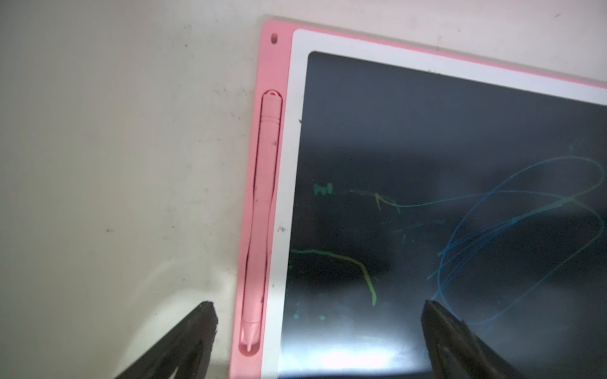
From which side of the photo should a sideways-moving cover start so that the pink stylus stays visible longer than the writing tablet, right or left?
Answer:
right
To put a marker next to the pink stylus on the side farthest from the writing tablet, should it go on the left or right of the pink stylus in the photo?
Answer:
left
If a gradient fades the image to black at its bottom edge, which of the pink stylus or the writing tablet would be dimmed more?
Answer:
the pink stylus
